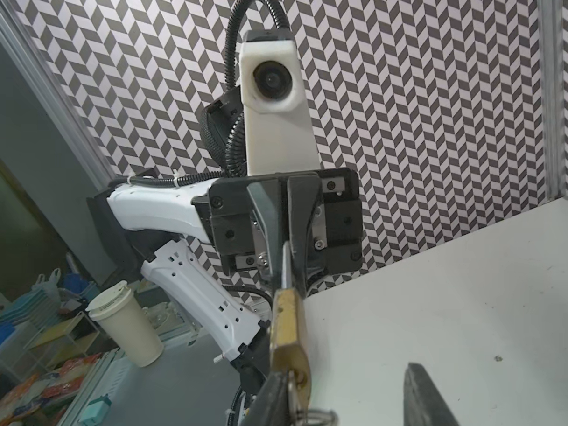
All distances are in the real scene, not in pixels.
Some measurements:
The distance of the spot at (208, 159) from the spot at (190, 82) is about 157 mm.
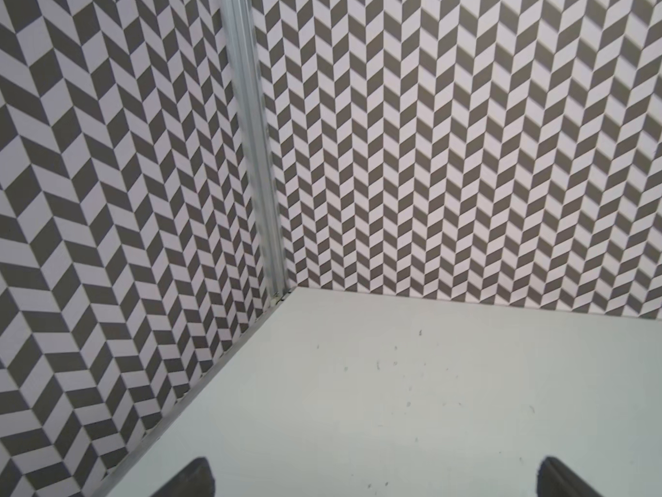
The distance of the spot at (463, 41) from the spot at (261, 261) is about 464 mm.
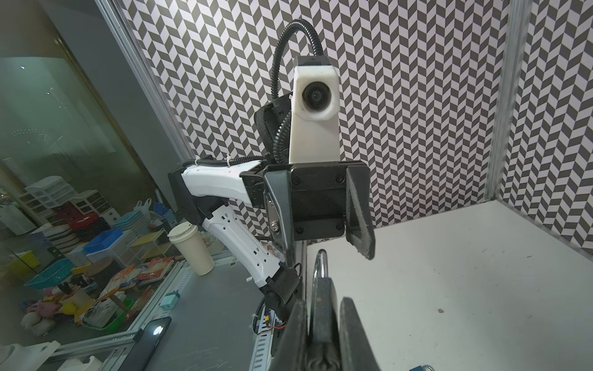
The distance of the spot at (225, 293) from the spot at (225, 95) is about 594 mm.
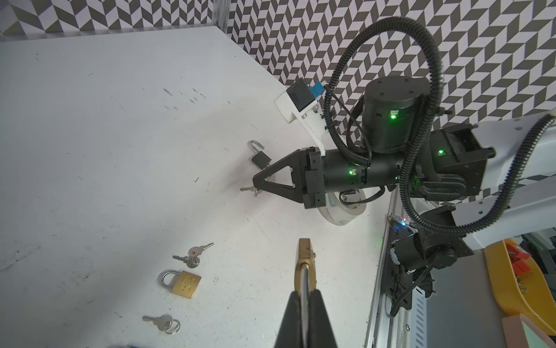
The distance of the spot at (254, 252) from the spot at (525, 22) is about 667 mm.
